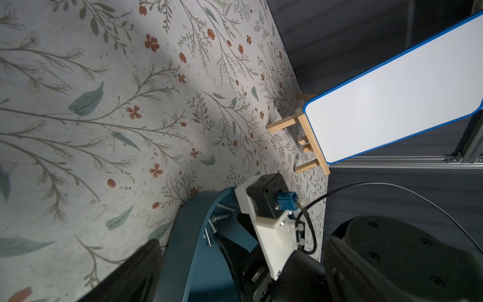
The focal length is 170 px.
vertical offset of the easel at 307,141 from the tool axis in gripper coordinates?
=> 0.072 m down
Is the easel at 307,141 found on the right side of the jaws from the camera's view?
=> yes
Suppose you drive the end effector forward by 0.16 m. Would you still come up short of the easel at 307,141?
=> yes
